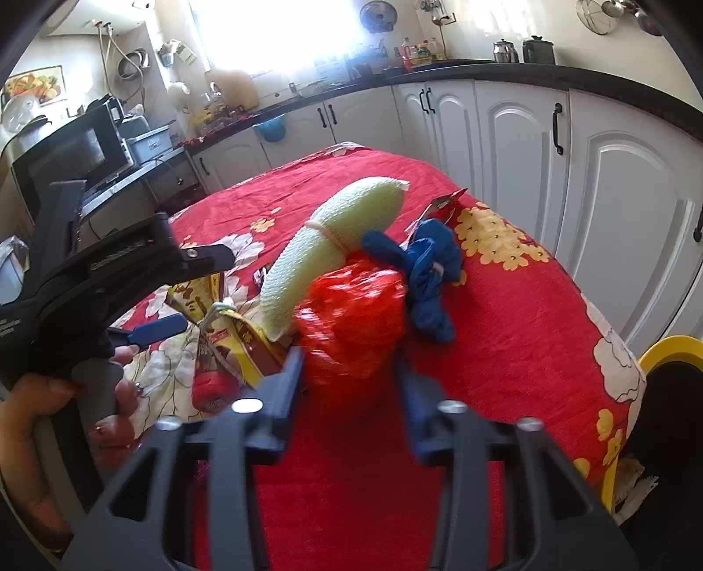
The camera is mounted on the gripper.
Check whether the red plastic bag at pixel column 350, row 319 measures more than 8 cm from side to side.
no

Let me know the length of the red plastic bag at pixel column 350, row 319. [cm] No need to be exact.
My estimate is 7 cm.

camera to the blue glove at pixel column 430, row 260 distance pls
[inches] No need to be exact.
Maybe 6 in.

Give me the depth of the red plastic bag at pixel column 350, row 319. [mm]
I'd estimate 107 mm.

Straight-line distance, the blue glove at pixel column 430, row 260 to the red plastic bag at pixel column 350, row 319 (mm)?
My estimate is 79 mm.

